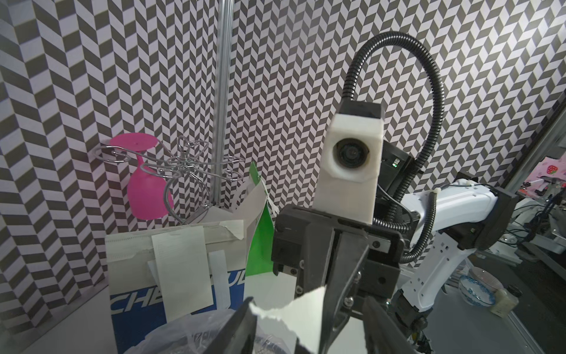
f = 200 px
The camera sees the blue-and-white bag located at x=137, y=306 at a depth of 29.7 cm.
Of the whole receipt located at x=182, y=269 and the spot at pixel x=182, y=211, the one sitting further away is the spot at pixel x=182, y=211.
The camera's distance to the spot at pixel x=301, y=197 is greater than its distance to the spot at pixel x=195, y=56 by 25.5 cm.
